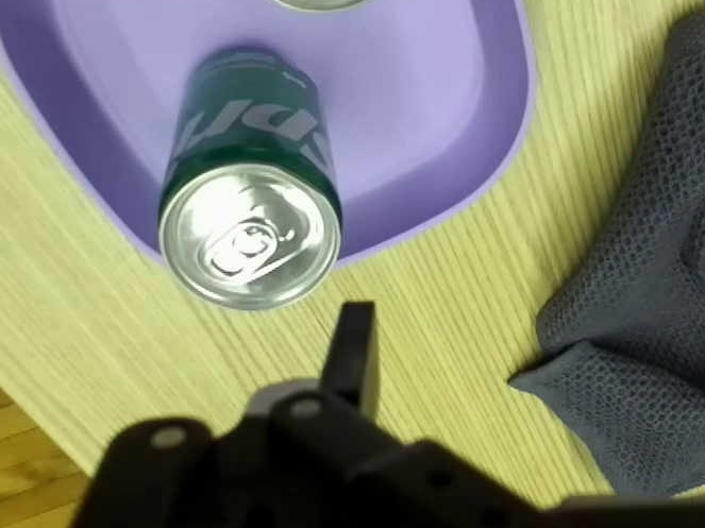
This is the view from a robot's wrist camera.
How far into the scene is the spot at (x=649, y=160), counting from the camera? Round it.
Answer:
approx. 34 cm
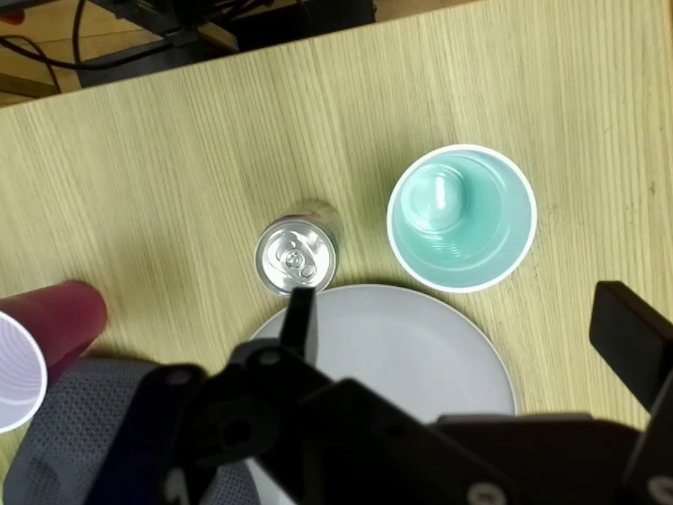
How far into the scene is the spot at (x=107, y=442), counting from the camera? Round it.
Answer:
approx. 44 cm
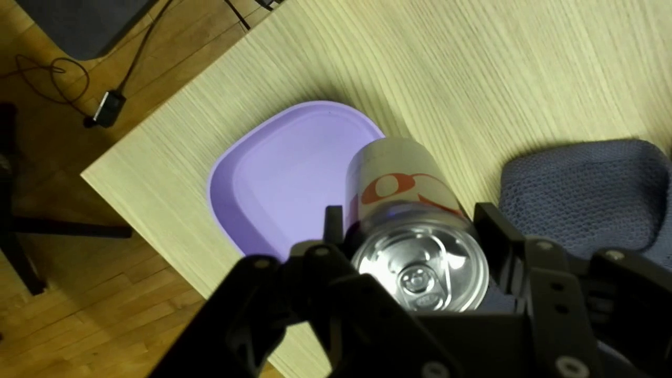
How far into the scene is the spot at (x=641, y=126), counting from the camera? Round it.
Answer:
approx. 32 cm
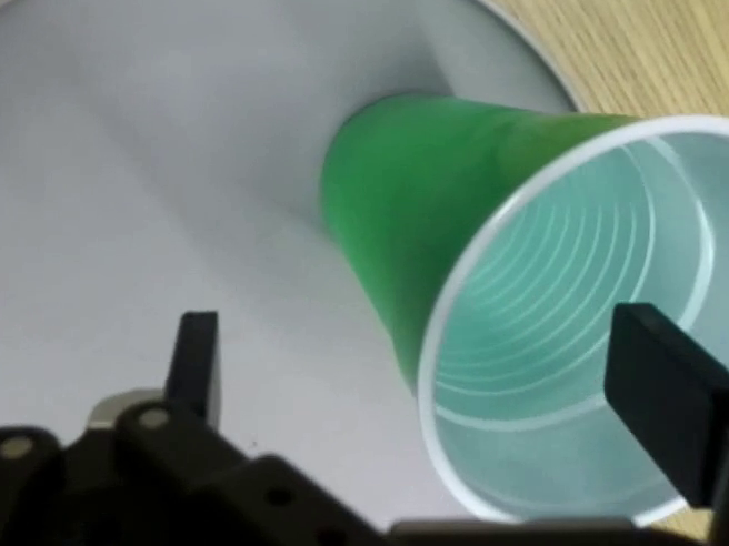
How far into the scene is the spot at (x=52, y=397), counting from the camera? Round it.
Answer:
approx. 26 cm
